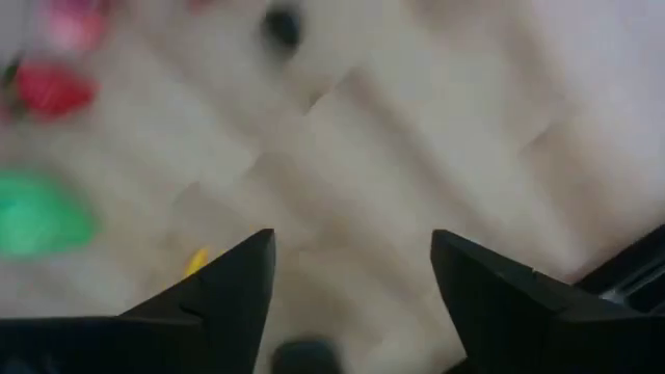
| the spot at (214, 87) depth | 21 centimeters |
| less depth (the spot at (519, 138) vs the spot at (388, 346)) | the spot at (519, 138) |
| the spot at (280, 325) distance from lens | 32 centimeters |
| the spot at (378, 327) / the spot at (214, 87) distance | 26 centimeters |
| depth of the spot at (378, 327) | 33 centimeters |
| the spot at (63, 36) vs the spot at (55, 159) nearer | the spot at (63, 36) |
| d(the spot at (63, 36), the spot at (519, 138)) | 30 centimeters |
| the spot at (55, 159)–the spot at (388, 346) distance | 32 centimeters |
